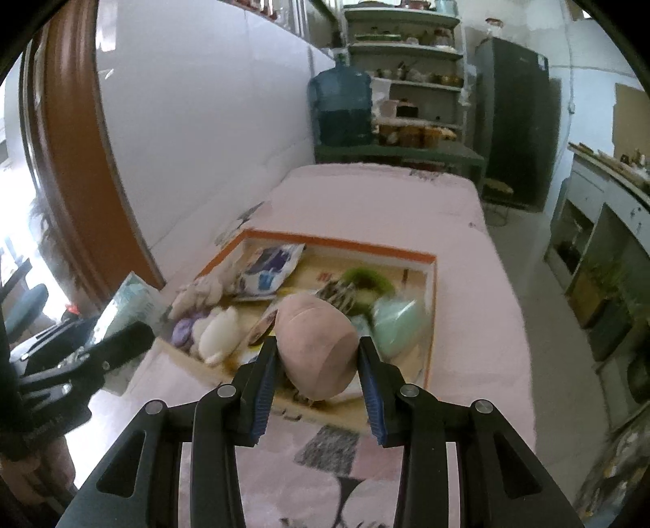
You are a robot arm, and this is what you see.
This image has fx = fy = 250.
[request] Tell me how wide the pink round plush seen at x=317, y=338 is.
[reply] 3.4 centimeters
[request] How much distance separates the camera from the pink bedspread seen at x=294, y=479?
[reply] 15.5 centimeters
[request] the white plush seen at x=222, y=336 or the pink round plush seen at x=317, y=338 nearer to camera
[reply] the pink round plush
